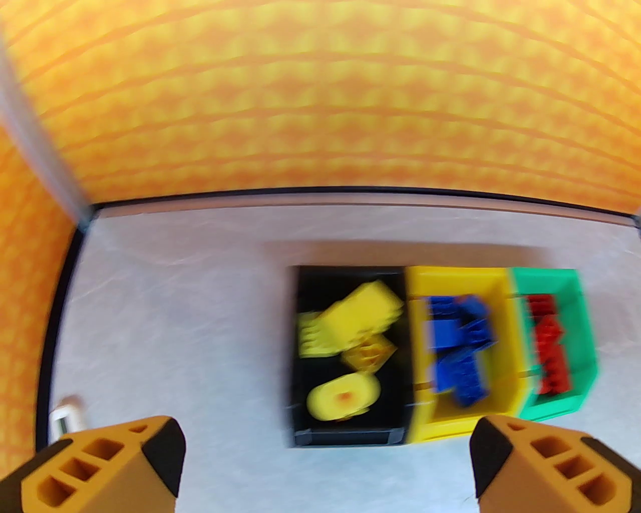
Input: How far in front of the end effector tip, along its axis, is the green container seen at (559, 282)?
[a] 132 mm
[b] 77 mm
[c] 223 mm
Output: [c] 223 mm
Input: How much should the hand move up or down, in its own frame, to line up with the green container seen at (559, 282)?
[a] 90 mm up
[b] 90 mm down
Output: [b] 90 mm down
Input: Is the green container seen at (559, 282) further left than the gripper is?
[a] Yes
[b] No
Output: [b] No
